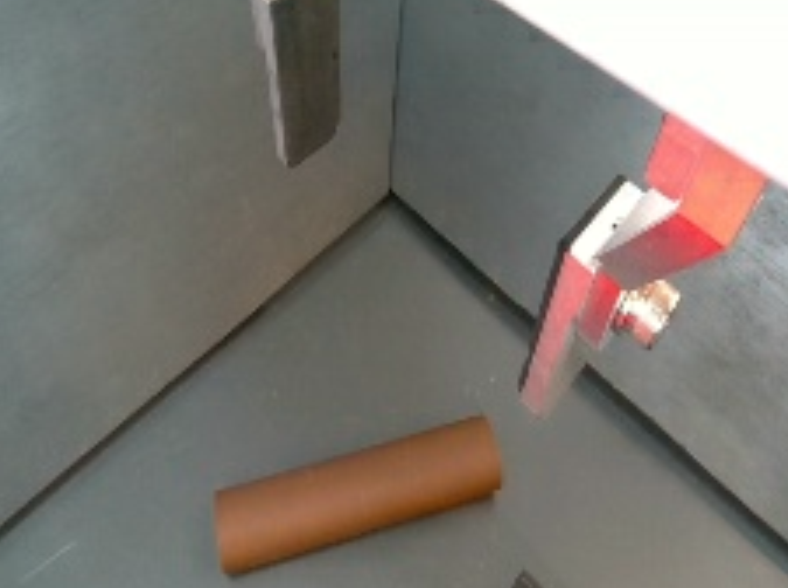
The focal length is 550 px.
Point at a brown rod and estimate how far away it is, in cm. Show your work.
Pixel: (348, 498)
Endpoints: (217, 535), (496, 454)
Size in pixels = sqrt((496 - 217)^2 + (535 - 454)^2) = 291 px
True size ≈ 14.8 cm
Depth = focal length * true size / size in pixels = 550 * 14.8 / 291 = 28.0 cm
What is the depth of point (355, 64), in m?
0.389
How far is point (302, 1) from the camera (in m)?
0.155
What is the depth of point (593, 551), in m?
0.293
